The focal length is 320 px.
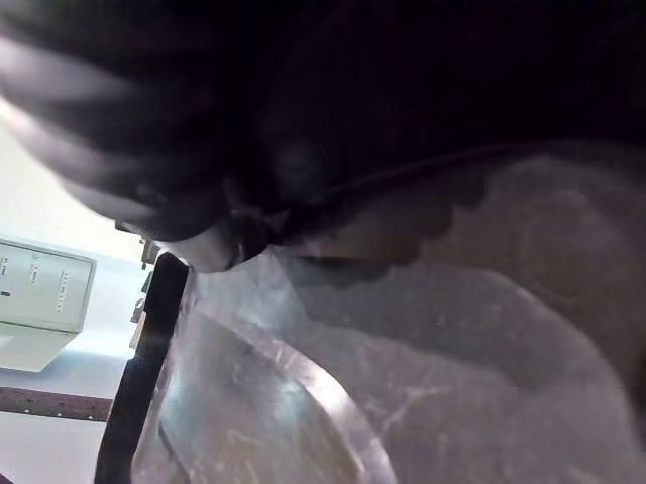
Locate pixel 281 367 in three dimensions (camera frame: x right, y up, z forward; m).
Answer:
(-0.009, -0.033, 0.095)

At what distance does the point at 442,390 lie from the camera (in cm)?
6.9

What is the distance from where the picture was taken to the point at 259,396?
9.7cm

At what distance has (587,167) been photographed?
6.2 cm

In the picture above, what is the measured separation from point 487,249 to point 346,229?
0.116ft

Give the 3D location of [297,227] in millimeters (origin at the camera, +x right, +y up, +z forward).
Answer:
(-4, 9, 98)

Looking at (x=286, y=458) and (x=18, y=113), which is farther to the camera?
(x=286, y=458)

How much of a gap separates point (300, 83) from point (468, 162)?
0.138 feet

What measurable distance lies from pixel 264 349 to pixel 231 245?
38 millimetres

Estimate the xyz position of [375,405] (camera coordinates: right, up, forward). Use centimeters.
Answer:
(1.6, -3.6, 7.7)

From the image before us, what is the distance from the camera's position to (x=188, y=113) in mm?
54

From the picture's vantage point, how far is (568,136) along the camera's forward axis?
0.064 meters

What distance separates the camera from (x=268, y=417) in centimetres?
9.3

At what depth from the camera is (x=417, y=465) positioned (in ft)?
0.229

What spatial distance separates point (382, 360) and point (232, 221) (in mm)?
51

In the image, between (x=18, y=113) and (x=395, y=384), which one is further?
(x=395, y=384)

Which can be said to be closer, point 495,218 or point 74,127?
point 74,127

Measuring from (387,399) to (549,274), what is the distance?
44 millimetres

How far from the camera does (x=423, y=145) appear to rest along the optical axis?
7.5cm

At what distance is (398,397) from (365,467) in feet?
0.058

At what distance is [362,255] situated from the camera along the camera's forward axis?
3.44 inches
